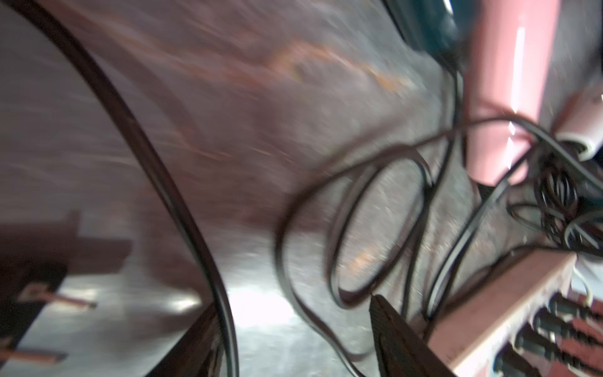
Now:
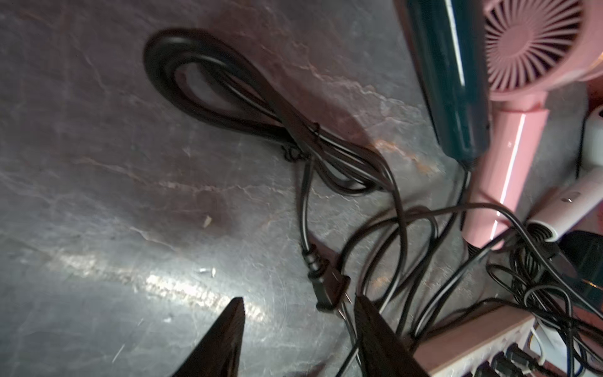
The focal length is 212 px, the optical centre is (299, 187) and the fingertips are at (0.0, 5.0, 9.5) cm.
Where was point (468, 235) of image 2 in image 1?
[475, 170]
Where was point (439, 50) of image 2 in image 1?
out of view
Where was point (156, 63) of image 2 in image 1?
out of view
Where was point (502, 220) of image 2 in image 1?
[519, 136]
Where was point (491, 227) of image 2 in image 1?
[504, 151]
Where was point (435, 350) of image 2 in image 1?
[457, 327]
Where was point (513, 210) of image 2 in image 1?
[532, 117]
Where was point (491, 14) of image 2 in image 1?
out of view
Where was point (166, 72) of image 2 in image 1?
out of view
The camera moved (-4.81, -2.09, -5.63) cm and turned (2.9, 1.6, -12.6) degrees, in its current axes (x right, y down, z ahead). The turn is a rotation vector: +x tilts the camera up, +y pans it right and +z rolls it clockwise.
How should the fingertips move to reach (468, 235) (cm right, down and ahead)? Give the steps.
Match in image 1: (475, 170)
Lens distortion: small, but non-square pixels can throw off triangulation
Estimated depth: about 21.4 cm
Right of the camera: about 17.1 cm
Down from the camera: about 4.6 cm
From the fingertips = (right, down, depth) - fingertips = (17.1, 4.6, 21.4) - (0.0, 5.0, 9.5) = (17.1, -0.4, 11.9) cm
Between the fingers? no
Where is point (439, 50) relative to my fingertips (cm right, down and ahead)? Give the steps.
Match in image 1: out of view, so can't triangulate
Estimated depth: about 11.8 cm
Right of the camera: about 7.8 cm
Down from the camera: about -7.1 cm
From the fingertips = (right, down, depth) - fingertips = (7.8, -7.1, 11.8) - (0.0, 5.0, 9.5) = (7.8, -12.1, 2.3) cm
Between the fingers? no
